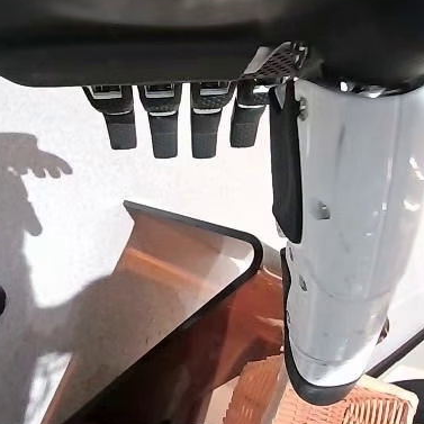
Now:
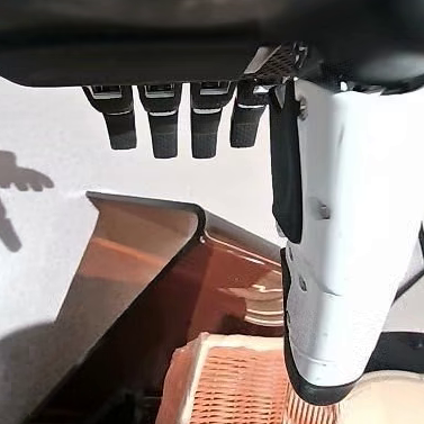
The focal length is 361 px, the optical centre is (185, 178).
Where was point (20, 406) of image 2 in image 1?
[45, 417]
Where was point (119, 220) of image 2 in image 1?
[153, 232]
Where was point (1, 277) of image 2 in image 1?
[36, 283]
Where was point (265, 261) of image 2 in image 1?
hidden
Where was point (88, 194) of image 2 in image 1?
[125, 203]
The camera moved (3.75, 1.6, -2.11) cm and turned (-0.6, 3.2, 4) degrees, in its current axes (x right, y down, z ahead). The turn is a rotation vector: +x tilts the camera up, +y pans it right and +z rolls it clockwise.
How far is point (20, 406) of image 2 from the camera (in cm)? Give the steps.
In image 1: (45, 417)
Lens distortion: small
Corrected for the turn = (45, 417) rotated by (0.6, -3.2, -4) degrees = (40, 427)
Shift in y = 427 - 406 = 21 px
Pixels from centre = 427 - 178 = 249 px
Depth = (focal length * move down - pixels from centre * move ahead) / shift = (361 * 1.6 - 249 * (-2.11)) / 21 = (577.6 - (-525.39)) / 21 = 1102.99 / 21 = 52.5 cm
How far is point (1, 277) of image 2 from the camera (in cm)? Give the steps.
In image 1: (36, 283)
Lens distortion: small
Corrected for the turn = (36, 283) rotated by (0.6, -3.2, -4) degrees = (20, 292)
Shift in x = 20 - 1 = 19 px
Pixels from centre = 20 - 185 = -165 px
Depth = (focal length * move right - pixels from centre * move ahead) / shift = (361 * 3.75 - (-165) * (-2.11)) / 19 = (1353.75 - 348.15) / 19 = 1005.6 / 19 = 52.9 cm
